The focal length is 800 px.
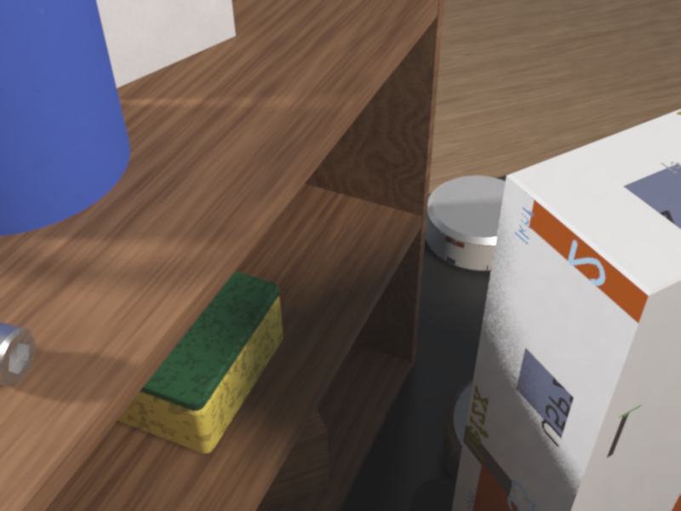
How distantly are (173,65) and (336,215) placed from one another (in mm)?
158

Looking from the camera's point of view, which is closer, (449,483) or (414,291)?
(449,483)

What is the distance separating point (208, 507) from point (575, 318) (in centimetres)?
18.0

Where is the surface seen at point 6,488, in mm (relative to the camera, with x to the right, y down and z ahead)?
(-78, 54, 186)

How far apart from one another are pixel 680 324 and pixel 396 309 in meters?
0.314

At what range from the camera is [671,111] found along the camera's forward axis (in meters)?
2.415

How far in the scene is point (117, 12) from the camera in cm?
29.9

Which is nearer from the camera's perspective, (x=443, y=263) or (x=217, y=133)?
(x=217, y=133)

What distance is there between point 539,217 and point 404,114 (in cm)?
21.0

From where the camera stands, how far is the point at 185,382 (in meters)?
0.325

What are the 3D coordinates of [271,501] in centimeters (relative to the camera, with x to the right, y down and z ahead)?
(-4.0, 14.4, 46.6)

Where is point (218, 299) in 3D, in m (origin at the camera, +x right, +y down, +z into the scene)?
(-0.055, 0.020, 0.360)

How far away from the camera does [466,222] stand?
2.011 ft

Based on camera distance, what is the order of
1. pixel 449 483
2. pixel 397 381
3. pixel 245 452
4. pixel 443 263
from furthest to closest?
pixel 443 263 > pixel 397 381 > pixel 449 483 > pixel 245 452

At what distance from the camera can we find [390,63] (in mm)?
331

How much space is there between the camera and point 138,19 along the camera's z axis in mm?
307

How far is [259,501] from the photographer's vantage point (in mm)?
334

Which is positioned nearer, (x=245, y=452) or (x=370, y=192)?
(x=245, y=452)

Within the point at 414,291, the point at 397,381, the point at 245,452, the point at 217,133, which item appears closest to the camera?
the point at 217,133

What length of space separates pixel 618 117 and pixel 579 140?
0.182 m

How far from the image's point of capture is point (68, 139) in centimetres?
24.3

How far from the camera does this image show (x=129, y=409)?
1.124 feet

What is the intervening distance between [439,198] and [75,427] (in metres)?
0.470
